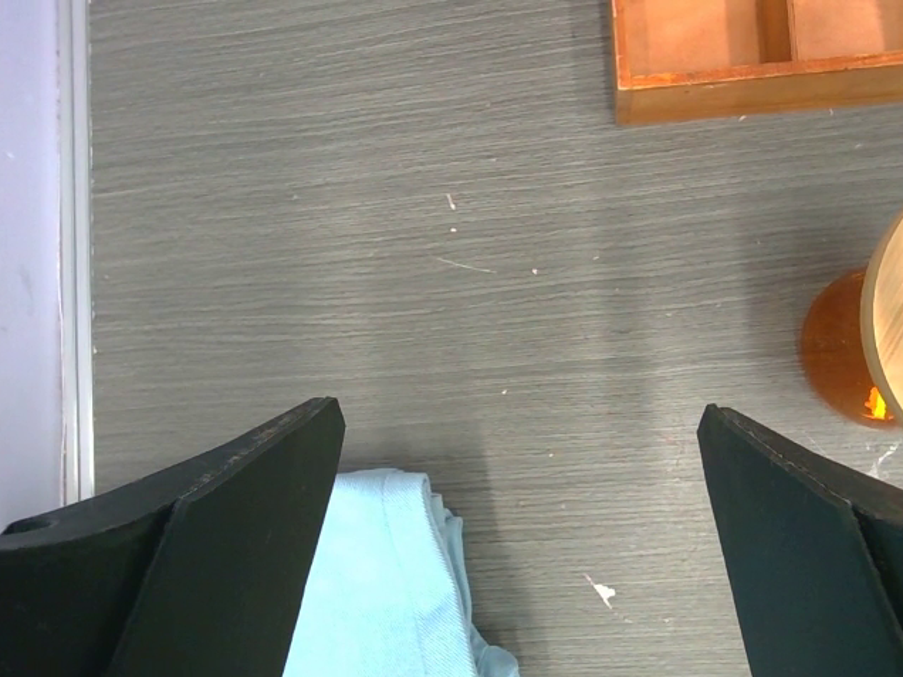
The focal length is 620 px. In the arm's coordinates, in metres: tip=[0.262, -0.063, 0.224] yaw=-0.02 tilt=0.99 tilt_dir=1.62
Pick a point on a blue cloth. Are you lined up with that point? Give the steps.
Blue cloth: pixel (386, 630)
Spot straight below the gripper: (561, 416)
Offset right in the picture ≈ -0.085 m
Offset up in the picture ≈ -0.106 m
Picture right, in the arm's axes = (cos(yaw), sin(yaw)) = (cos(-0.02), sin(-0.02)) = (1.000, -0.020)
Picture up, in the arm's axes = (-sin(yaw), cos(yaw)) = (0.020, 1.000)
Move = offset right · picture right + offset up · picture up = -0.085 · (1.000, -0.020) + (-0.106) · (0.020, 1.000) = (-0.087, -0.104) m
Target = tip + move = (0.262, -0.063) + (-0.087, -0.104) = (0.175, -0.167) m
Length of the move = √((-0.087)² + (-0.104)²) = 0.136 m
Lined up (within 0.02 m)? 0.136 ≥ 0.02, so no
